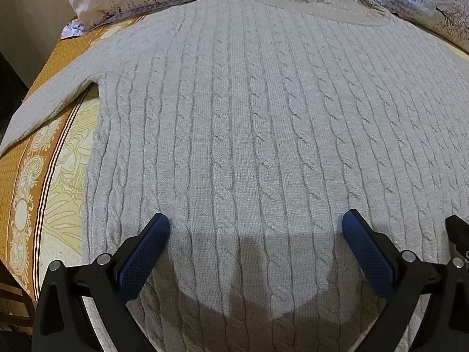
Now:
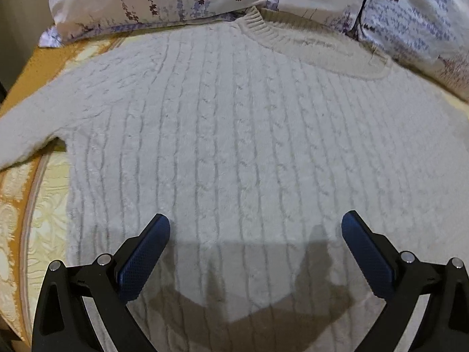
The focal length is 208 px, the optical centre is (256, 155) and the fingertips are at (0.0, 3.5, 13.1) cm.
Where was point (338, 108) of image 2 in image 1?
[338, 44]
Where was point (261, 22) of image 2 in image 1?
out of view
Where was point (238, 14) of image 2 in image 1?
out of view
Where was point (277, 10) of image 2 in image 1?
out of view
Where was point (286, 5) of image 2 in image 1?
out of view
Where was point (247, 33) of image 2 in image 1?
out of view
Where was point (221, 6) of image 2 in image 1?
out of view
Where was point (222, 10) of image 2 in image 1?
out of view
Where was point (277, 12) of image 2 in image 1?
out of view
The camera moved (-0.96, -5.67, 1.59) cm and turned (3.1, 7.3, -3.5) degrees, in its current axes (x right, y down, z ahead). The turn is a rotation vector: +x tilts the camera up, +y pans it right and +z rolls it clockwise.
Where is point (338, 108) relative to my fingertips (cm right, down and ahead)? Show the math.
Same point in image 1: (338, 44)
Lens distortion: too large to triangulate
Depth ≈ 17.9 cm
Right of the camera ≈ 7.6 cm
Down from the camera ≈ -4.3 cm
From the fingertips = (right, down, depth) - fingertips = (7.6, -4.3, 17.9) - (0.0, 3.5, 13.1) = (7.6, -7.8, 4.8) cm
Between the fingers? no
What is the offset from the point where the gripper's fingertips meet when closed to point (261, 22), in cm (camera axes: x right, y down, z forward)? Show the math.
Same point in image 1: out of view, so can't triangulate
Depth ≈ 21.7 cm
Right of the camera ≈ 0.6 cm
Down from the camera ≈ -16.3 cm
From the fingertips = (right, down, depth) - fingertips = (0.6, -16.3, 21.7) - (0.0, 3.5, 13.1) = (0.6, -19.8, 8.6) cm
Between the fingers? no
